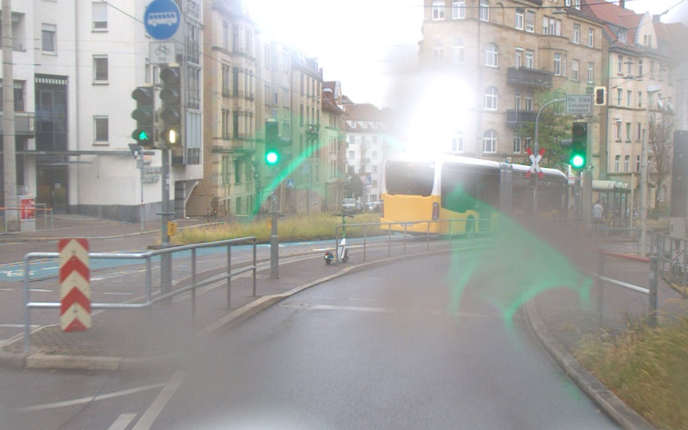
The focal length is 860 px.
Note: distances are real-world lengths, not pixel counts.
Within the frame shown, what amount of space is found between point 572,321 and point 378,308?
324 cm

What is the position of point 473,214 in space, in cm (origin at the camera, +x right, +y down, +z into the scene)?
(539, -4, 3568)

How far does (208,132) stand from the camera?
6402 centimetres

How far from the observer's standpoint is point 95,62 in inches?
1885

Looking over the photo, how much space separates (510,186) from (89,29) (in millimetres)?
24858

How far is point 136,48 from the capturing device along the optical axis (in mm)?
47445

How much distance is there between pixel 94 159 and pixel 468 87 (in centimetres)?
3112

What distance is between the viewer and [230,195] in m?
67.4

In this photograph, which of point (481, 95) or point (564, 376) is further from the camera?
point (481, 95)

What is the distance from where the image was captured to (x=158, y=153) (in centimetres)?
5098

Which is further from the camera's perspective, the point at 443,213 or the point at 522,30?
the point at 522,30

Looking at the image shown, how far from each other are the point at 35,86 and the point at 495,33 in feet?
126

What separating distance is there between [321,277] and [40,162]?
108 feet

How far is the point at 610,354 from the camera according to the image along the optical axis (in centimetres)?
785

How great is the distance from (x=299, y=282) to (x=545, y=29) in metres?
64.9

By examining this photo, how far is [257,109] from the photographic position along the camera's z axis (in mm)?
78676

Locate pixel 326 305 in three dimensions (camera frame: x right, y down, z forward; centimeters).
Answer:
(-27, 132, 1312)

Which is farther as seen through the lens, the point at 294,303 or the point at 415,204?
the point at 415,204

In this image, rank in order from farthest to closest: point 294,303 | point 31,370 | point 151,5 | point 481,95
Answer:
1. point 481,95
2. point 294,303
3. point 151,5
4. point 31,370

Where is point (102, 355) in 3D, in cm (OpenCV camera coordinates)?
(-220, 122, 784)

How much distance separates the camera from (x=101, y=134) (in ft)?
176

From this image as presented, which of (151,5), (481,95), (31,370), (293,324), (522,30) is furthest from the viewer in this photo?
(522,30)

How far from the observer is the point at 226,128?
66319 mm
